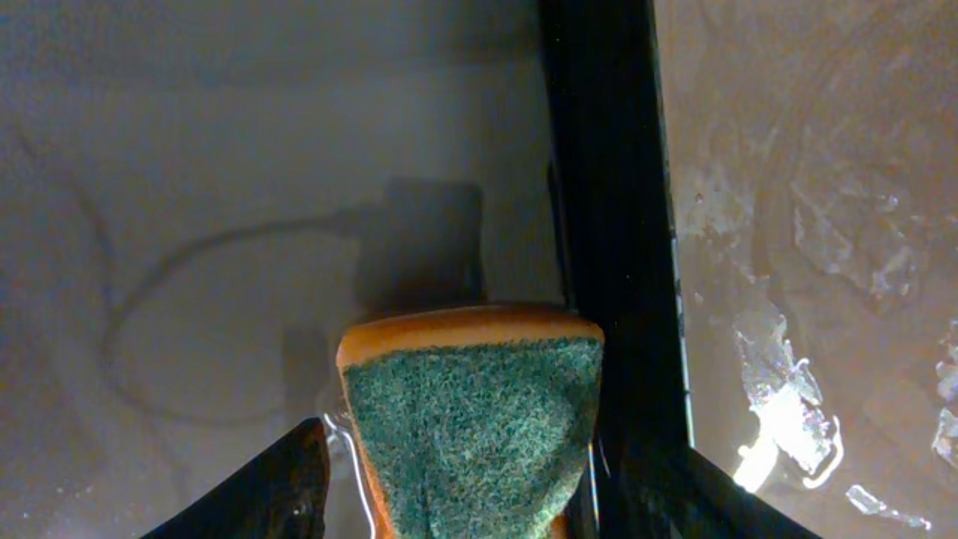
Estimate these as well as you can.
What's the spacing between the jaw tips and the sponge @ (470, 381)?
0.5 in.
